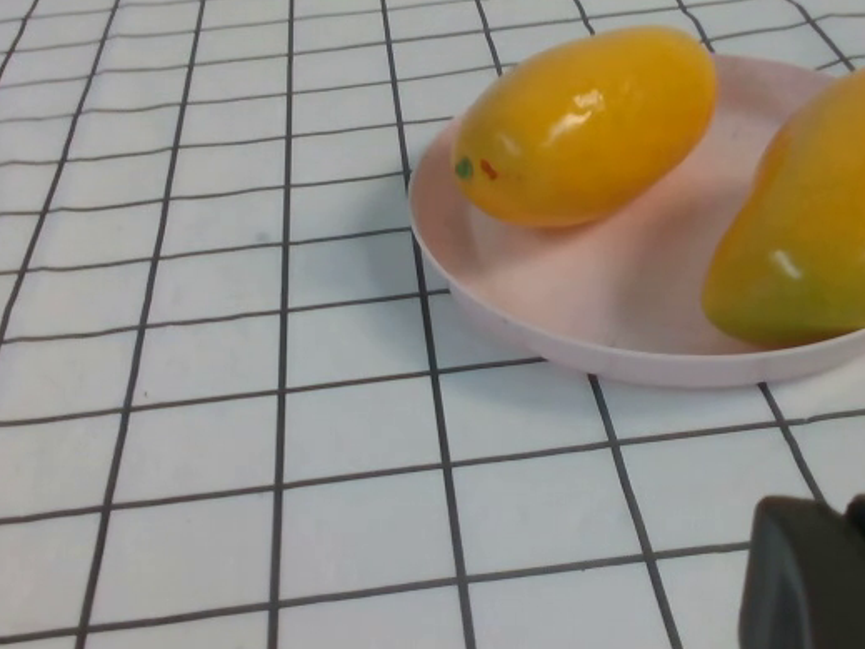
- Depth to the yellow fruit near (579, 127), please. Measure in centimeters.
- ~31.5 centimeters
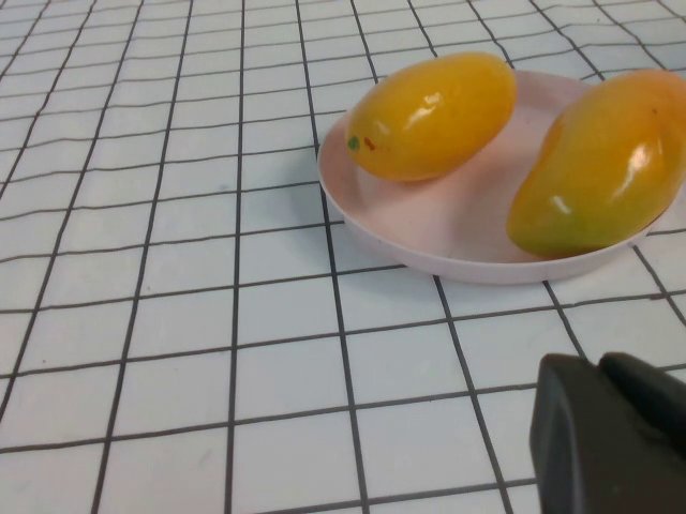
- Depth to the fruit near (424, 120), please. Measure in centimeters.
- ~31.5 centimeters
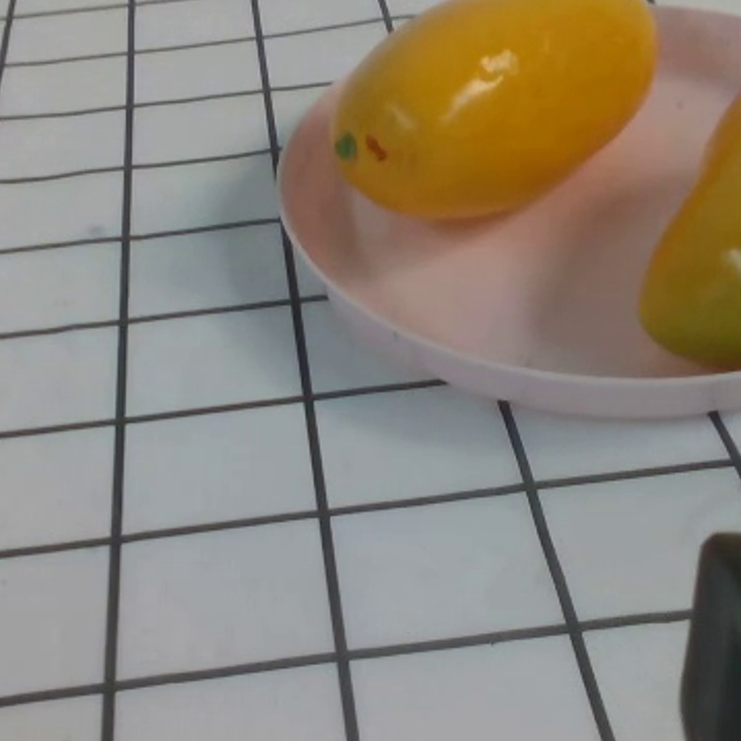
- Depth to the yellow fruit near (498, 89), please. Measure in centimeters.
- ~31.8 centimeters
